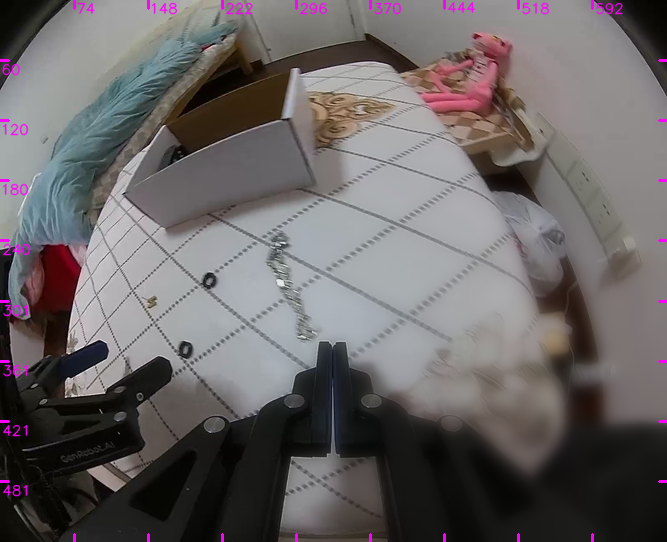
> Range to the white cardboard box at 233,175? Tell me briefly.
I'd estimate 18.9cm.
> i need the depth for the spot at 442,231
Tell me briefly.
It's about 16.7cm away.
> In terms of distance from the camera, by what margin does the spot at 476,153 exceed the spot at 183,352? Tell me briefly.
About 30.6cm.
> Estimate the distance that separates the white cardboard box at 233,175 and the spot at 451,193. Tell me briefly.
Around 17.7cm, point to point.
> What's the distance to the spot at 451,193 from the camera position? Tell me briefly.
Its depth is about 17.8cm.
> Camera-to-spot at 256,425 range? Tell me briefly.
6.5cm from the camera.
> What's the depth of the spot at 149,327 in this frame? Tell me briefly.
That's 19.5cm.
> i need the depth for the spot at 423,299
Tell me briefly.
Approximately 15.3cm.
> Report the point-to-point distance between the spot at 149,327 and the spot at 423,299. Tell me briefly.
Approximately 23.3cm.
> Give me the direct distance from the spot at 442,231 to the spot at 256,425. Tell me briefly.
My estimate is 16.3cm.
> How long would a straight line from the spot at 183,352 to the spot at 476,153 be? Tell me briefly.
Just about 66.3cm.
